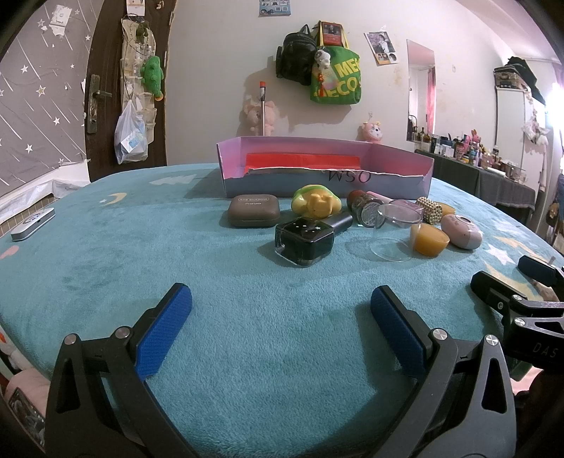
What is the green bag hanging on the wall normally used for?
Carrying things
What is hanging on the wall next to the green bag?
A black bag
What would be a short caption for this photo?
Small items on a bed in a bedroom
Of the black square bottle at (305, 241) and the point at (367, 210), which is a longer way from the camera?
The point at (367, 210).
